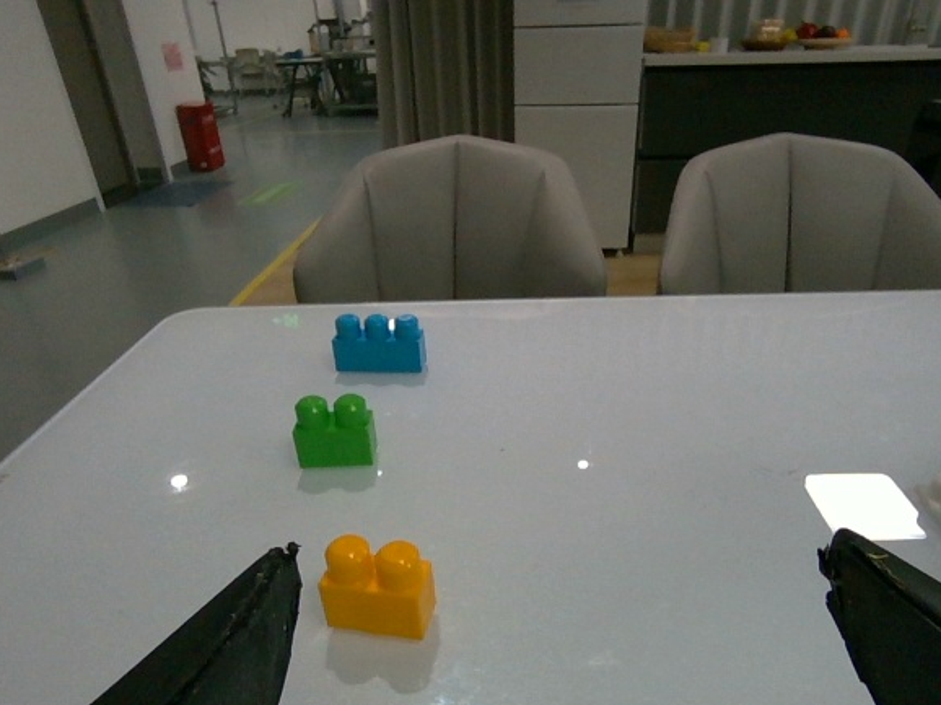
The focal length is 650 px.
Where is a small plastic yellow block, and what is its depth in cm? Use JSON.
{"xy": [383, 593], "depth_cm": 38.3}
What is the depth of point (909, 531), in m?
0.459
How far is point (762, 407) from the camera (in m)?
0.628
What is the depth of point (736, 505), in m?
0.499
